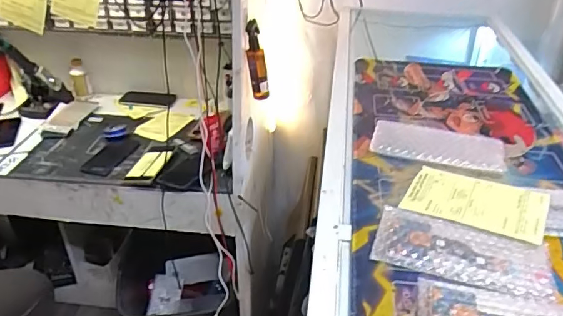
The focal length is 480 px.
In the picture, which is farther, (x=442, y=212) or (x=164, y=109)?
(x=164, y=109)

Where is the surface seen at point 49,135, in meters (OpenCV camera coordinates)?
(-0.568, -0.056, 1.169)

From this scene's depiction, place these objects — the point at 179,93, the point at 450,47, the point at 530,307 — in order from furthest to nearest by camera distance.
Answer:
the point at 179,93
the point at 450,47
the point at 530,307

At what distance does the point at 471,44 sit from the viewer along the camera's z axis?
122.3cm

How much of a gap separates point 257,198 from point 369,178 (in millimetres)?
676

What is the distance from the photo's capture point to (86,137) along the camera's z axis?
3.907 feet

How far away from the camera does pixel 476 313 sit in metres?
0.427

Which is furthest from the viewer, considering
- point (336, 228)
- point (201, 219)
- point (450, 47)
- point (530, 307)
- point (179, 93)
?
point (179, 93)

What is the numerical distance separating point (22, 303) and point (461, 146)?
1.093m

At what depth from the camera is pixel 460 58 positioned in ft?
4.090

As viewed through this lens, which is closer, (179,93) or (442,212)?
(442,212)

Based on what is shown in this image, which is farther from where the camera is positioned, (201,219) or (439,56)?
(439,56)

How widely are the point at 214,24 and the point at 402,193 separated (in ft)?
2.320

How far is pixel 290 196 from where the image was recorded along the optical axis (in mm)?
1555

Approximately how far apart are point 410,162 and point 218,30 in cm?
66.2

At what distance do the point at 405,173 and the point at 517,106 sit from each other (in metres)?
0.288

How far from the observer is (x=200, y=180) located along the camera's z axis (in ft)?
3.421

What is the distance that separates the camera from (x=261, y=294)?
1.393m

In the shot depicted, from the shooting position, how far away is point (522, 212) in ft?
1.752

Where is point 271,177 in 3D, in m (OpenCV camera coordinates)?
(-0.030, 0.060, 1.492)

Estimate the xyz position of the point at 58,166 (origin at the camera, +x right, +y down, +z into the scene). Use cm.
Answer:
(-50.5, 1.9, 108.4)

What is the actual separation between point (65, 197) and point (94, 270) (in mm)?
640

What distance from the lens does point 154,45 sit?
120.3cm
